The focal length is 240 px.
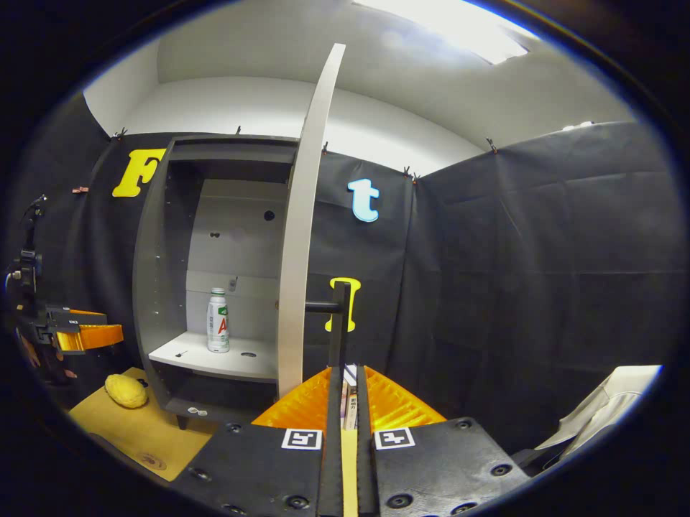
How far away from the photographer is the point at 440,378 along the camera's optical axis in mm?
823

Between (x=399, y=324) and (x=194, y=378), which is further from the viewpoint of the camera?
(x=399, y=324)

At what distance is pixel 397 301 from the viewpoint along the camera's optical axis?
106.6 cm

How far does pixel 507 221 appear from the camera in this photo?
0.671 m

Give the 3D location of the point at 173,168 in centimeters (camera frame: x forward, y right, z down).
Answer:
(41.5, -42.5, -25.7)

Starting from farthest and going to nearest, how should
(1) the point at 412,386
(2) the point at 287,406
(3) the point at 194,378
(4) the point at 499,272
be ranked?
1. (1) the point at 412,386
2. (4) the point at 499,272
3. (3) the point at 194,378
4. (2) the point at 287,406

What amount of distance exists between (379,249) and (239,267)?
2.064 ft

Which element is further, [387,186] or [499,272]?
[387,186]

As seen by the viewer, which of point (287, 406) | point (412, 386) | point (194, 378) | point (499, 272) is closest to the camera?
point (287, 406)

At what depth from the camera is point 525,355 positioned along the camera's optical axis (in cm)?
52.4

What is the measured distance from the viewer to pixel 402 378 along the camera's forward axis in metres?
0.976

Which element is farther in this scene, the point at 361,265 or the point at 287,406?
the point at 361,265

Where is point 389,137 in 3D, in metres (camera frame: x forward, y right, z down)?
(1.334, 0.299, -0.924)

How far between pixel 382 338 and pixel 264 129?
54.61 inches

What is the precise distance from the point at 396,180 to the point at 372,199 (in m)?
0.204

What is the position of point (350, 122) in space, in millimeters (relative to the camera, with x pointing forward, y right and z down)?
(1258, 33, -1003)

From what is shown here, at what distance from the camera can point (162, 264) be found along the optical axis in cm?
44.7

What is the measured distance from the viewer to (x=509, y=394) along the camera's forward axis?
0.524 metres

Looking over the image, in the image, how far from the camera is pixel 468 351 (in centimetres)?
74.0

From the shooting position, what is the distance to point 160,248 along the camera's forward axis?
1.424 feet

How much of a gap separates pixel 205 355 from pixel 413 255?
0.970m

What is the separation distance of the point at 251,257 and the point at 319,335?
1.640 feet

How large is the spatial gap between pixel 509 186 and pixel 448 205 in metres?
0.329
